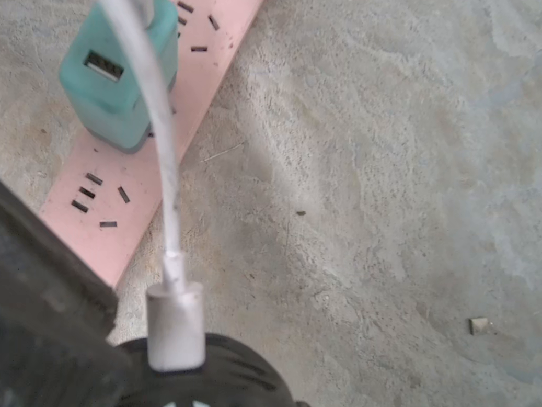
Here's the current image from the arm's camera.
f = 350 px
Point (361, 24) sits 9 inches from the camera.
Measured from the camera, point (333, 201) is 8 inches away.
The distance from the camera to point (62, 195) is 6 inches.
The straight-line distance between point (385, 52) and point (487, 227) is 4 inches.
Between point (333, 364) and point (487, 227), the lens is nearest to point (333, 364).
